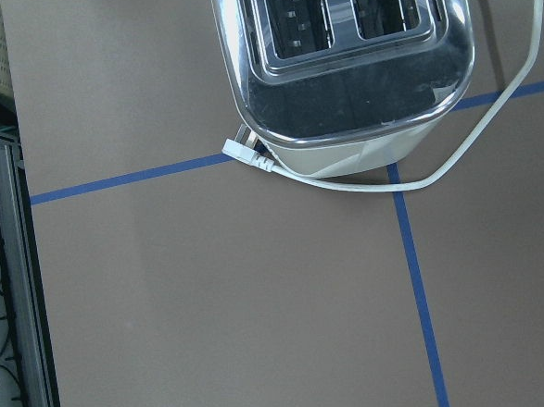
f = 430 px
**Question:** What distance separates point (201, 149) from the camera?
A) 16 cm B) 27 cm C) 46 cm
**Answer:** C

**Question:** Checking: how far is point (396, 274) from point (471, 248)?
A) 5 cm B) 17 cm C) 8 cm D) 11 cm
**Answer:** C

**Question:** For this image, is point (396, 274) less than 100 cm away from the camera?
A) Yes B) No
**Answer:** A

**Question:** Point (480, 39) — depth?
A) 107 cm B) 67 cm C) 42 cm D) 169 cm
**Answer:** C

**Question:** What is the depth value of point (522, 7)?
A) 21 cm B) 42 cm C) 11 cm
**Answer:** B

